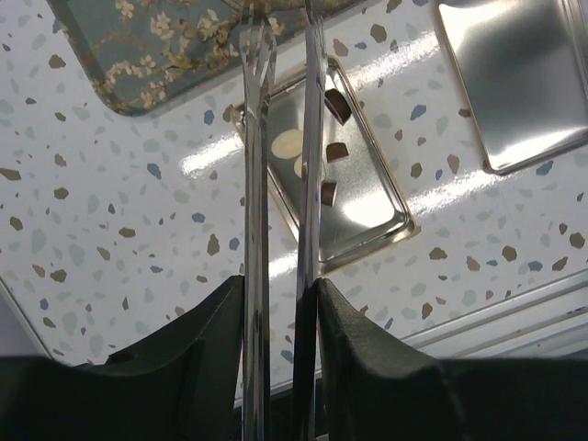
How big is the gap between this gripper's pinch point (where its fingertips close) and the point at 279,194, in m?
0.258

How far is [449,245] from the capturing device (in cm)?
40.0

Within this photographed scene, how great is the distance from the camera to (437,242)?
400 millimetres

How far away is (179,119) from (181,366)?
14.87 inches

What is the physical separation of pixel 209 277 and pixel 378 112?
0.884 feet

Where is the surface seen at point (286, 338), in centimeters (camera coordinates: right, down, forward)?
(-1.7, 14.2, 44.1)

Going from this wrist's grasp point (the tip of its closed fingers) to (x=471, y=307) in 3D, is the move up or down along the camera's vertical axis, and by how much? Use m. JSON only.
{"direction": "down", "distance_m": 0.073}

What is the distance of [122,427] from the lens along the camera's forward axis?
49mm

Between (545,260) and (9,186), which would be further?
(9,186)

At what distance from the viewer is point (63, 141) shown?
0.413 m

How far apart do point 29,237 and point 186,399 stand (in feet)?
1.616

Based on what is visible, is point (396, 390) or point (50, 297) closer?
point (396, 390)

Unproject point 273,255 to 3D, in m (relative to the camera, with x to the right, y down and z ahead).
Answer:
(-0.031, 0.038, 0.420)

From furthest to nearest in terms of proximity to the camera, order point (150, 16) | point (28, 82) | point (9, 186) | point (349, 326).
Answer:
1. point (9, 186)
2. point (28, 82)
3. point (150, 16)
4. point (349, 326)

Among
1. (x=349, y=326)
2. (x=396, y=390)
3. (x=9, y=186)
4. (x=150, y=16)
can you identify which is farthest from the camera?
(x=9, y=186)

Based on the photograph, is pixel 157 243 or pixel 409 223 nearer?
pixel 409 223

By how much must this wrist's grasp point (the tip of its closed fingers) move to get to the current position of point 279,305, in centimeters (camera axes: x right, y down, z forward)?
(-1.6, 7.5, 28.4)

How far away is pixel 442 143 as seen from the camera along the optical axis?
378mm

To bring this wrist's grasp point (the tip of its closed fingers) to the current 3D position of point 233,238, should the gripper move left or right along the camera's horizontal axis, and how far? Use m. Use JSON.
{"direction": "left", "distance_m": 0.069}

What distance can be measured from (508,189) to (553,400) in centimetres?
40.7

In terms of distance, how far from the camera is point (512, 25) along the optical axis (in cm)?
34.7

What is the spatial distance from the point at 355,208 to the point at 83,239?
1.089 feet

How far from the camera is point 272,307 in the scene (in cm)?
43.4

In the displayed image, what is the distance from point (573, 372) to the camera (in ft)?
0.109

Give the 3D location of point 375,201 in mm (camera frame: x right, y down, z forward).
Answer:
(83, -24, 393)

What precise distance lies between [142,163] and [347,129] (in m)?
0.235

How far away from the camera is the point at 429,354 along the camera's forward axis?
1.396ft
